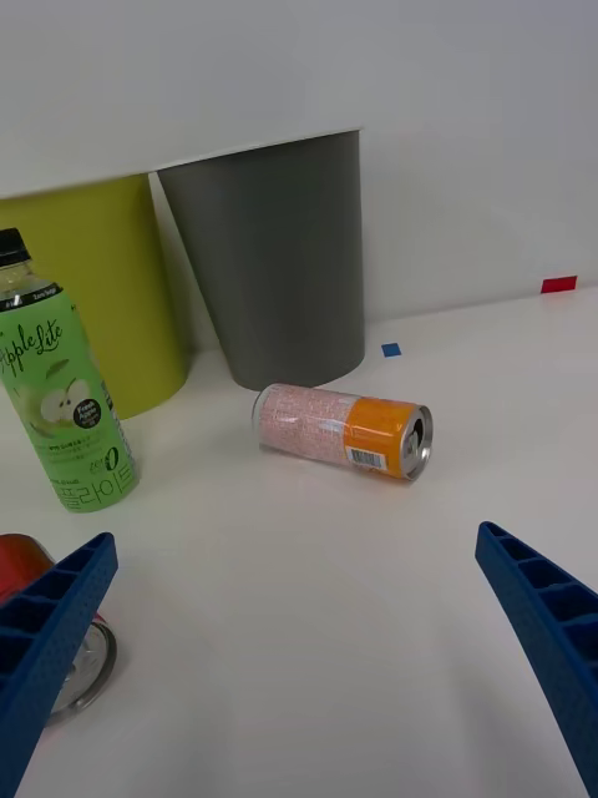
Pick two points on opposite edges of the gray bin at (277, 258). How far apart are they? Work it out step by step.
True size ≈ 16.5 cm
Edges: (198, 283), (361, 252)
Apparent size = √((361 - 198)² + (283 - 252)²) = 166 px
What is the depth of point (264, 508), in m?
0.35
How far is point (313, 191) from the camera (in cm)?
41.6
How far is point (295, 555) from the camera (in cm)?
30.0
